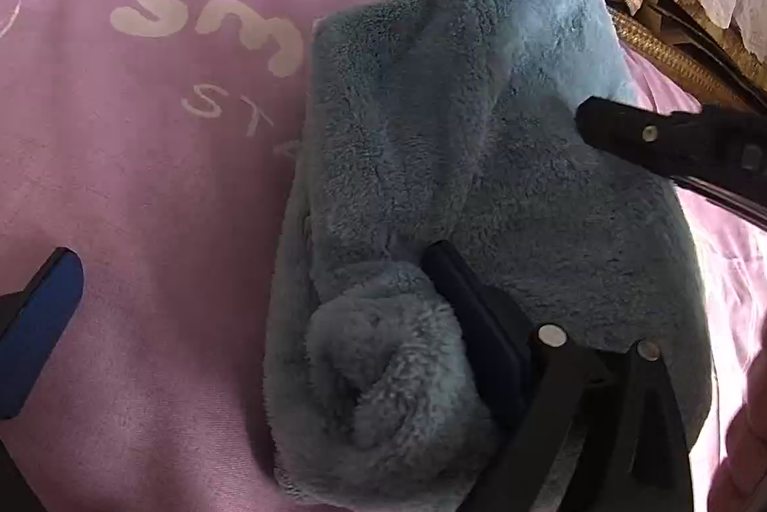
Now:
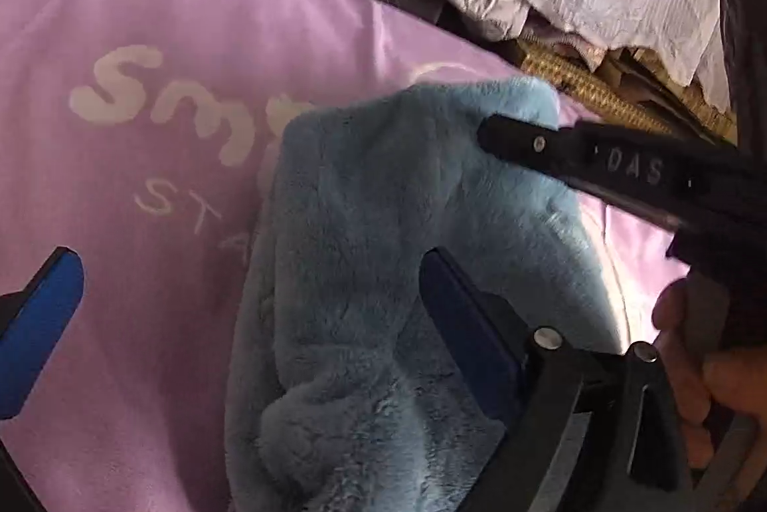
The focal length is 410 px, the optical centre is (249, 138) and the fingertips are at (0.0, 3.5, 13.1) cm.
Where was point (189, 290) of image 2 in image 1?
[243, 193]
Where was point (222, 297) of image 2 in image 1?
[275, 203]
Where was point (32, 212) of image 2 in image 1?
[73, 120]
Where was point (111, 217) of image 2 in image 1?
[158, 121]
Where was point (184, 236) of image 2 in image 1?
[236, 139]
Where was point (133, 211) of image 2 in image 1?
[180, 114]
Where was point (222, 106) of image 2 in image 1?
[268, 22]
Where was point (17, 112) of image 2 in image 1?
[57, 35]
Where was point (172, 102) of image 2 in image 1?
[217, 18]
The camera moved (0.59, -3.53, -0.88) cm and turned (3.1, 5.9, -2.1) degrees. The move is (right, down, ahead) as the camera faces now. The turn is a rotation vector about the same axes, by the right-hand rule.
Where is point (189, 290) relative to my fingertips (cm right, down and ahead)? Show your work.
Same point in image 1: (243, 193)
Lens distortion: too large to triangulate
Estimated depth ≈ 16.2 cm
Right of the camera ≈ -2.5 cm
Down from the camera ≈ 6.4 cm
From the fingertips = (right, down, depth) - fingertips = (-2.5, 6.4, 16.2) - (0.0, 3.5, 13.1) = (-2.5, 2.9, 3.1) cm
If I closed now, would that point be between the fingertips? no
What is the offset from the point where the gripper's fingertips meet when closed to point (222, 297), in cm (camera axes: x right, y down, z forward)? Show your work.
Same point in image 1: (275, 203)
Lens distortion: too large to triangulate
Estimated depth ≈ 16.5 cm
Right of the camera ≈ -1.2 cm
Down from the camera ≈ 6.7 cm
From the fingertips = (right, down, depth) - fingertips = (-1.2, 6.7, 16.5) - (0.0, 3.5, 13.1) = (-1.2, 3.2, 3.4) cm
If I closed now, would that point be between the fingertips? no
